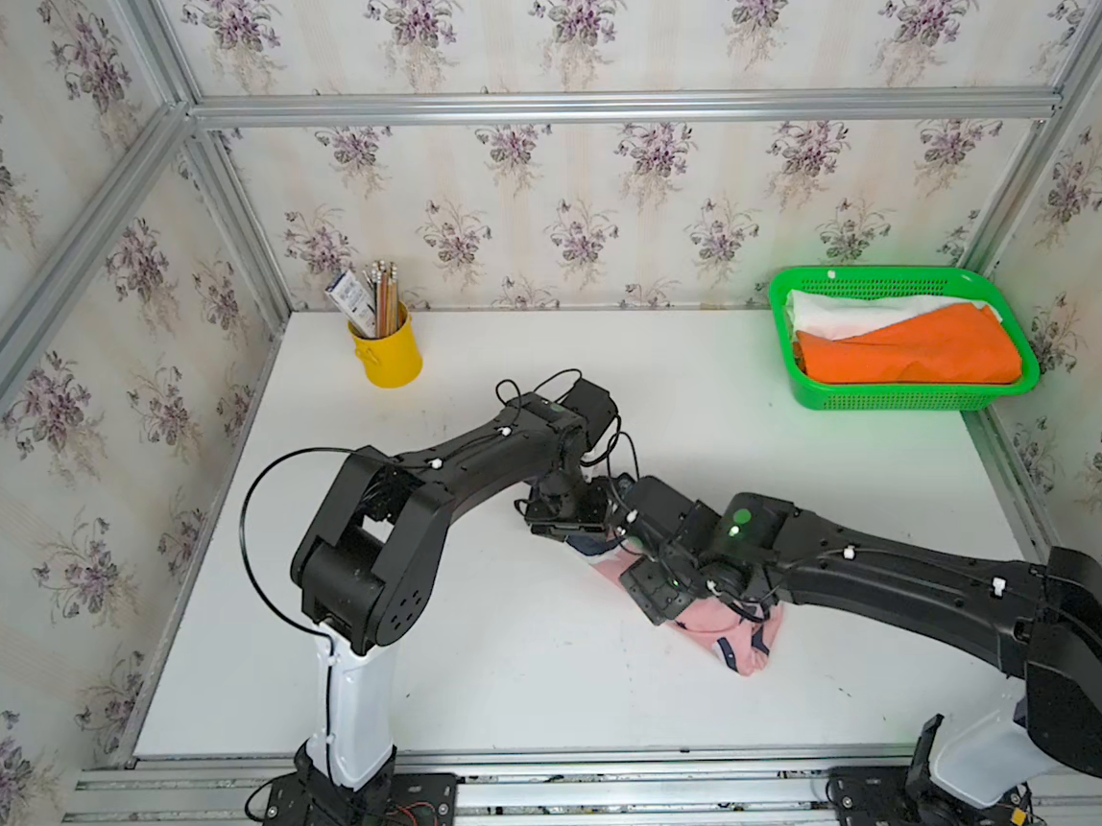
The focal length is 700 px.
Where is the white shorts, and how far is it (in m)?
(834, 319), 1.124 m
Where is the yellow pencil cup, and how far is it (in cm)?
(394, 361), 106.2 cm
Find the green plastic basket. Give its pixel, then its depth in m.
(822, 395), 1.038 m
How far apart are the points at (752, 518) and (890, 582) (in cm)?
11.7
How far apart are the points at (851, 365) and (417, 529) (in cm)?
75.0
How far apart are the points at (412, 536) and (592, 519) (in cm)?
35.2
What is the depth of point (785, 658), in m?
0.858
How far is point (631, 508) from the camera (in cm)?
62.2
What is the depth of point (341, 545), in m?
0.526
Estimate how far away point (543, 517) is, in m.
0.853
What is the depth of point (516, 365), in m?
1.153
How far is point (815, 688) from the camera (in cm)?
84.5
